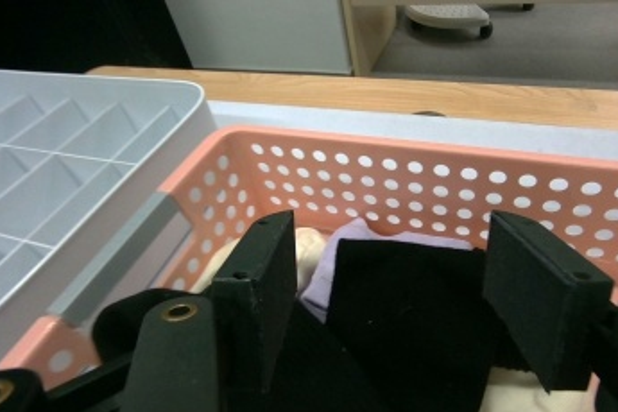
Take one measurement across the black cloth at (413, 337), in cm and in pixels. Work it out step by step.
Real size ≈ 7.4 cm
Edges: (331, 329), (495, 345)
Size in the image = sqrt((495 - 331)^2 + (345 - 329)^2) = 165 px
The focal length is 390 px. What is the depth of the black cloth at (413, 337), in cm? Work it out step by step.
Depth = focal length * real size / size in the image = 390 * 7.4 / 165 = 17.5 cm
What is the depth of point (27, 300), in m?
0.20
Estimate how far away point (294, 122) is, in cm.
39.3
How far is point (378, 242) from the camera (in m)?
0.18
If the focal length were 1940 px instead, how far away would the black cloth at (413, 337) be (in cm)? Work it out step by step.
Depth = focal length * real size / size in the image = 1940 * 7.4 / 165 = 87.0 cm
